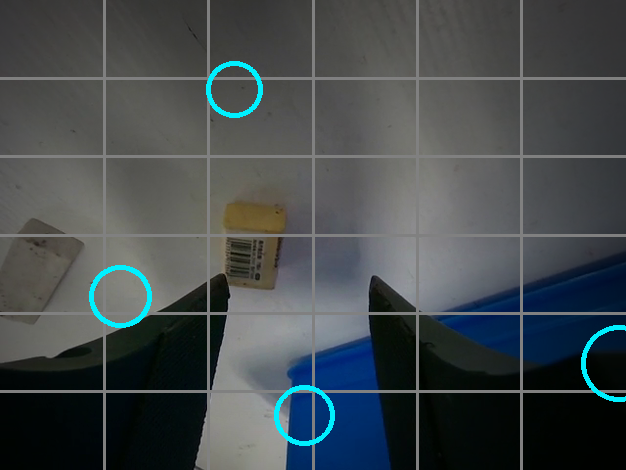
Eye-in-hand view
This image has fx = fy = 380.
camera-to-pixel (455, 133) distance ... 12.5 cm
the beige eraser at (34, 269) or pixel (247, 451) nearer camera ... The beige eraser at (34, 269)
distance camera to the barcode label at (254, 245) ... 13.9 cm
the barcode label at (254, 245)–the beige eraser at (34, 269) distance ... 9.0 cm
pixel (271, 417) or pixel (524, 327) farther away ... Pixel (271, 417)
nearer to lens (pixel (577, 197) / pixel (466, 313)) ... Pixel (577, 197)
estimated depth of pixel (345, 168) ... 13.3 cm
